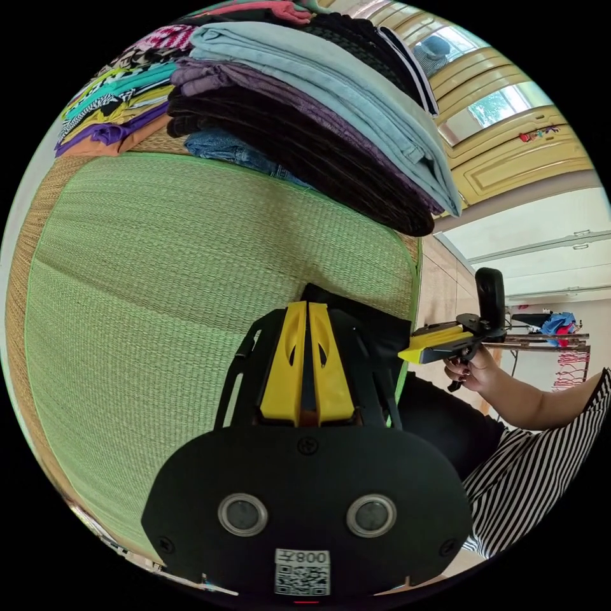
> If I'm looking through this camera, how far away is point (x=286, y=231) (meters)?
0.231
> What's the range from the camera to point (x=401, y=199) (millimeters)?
215
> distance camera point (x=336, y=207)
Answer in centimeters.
26.0
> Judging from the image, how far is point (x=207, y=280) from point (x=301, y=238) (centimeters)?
13.7
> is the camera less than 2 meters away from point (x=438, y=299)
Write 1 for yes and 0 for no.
1
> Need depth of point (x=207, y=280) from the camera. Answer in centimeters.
19.7
